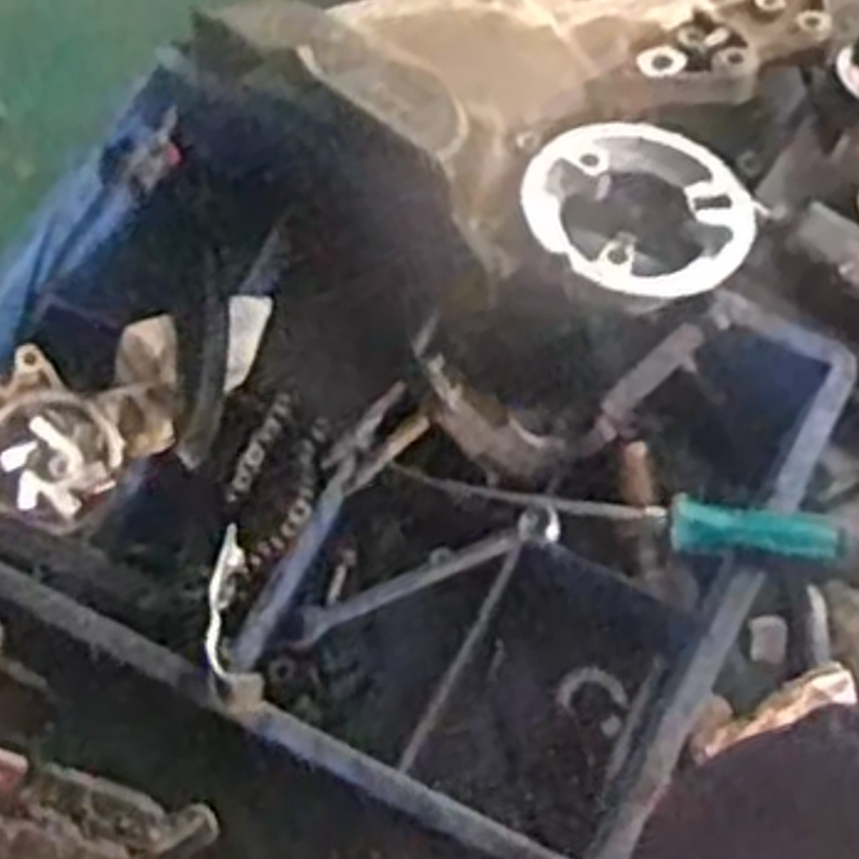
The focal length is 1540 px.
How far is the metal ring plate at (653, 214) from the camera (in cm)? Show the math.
Edges: (520, 212), (760, 212)
True size ≈ 13.1 cm
Size in the image = 760 - 520 = 240 px
Distance = focal length × true size / size in the image = 1540 × 13.1 / 240 = 84.1 cm
